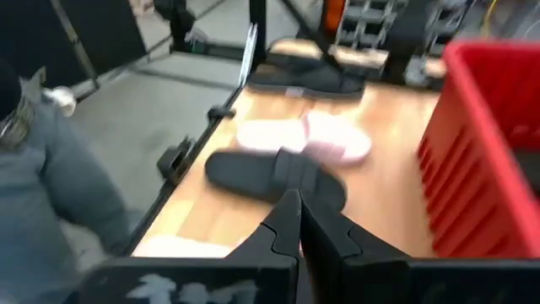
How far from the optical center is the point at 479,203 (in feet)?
0.923

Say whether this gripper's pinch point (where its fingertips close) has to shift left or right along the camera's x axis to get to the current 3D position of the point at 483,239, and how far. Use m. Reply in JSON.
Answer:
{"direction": "right", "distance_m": 0.199}

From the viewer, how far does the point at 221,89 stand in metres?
2.056

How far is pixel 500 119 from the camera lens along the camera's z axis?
1.530ft

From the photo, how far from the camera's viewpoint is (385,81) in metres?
0.695

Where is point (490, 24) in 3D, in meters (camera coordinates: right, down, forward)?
(1.715, -1.006, 2.116)

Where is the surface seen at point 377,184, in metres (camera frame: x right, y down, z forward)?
(0.185, 0.054, 0.476)

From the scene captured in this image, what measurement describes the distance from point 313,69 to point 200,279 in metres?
0.702

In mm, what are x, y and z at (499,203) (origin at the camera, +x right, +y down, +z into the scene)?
(207, 46, 246)

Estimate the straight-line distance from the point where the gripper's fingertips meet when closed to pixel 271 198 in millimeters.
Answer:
323

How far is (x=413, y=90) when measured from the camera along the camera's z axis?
67.8 centimetres

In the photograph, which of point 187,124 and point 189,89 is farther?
point 189,89

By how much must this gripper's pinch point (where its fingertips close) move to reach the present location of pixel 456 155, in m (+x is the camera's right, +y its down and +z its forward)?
(0.229, -0.016, 0.242)

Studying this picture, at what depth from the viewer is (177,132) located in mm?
1686

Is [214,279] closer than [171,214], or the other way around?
[214,279]

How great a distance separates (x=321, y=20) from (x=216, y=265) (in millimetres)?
2883

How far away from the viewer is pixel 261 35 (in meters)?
0.704

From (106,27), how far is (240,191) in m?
2.275

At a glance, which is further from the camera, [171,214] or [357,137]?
[357,137]

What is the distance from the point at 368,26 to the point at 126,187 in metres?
2.050

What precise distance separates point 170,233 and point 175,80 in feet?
6.504

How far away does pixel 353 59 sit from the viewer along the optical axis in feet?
2.525

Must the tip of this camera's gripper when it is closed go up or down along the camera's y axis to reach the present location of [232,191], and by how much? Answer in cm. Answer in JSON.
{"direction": "down", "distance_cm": 4.3}

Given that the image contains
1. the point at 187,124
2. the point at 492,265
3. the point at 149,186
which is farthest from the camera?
the point at 187,124

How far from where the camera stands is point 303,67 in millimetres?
693

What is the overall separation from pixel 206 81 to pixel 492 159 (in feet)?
6.914

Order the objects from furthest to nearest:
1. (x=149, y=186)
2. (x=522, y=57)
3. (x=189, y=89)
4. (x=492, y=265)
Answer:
(x=189, y=89) → (x=149, y=186) → (x=522, y=57) → (x=492, y=265)
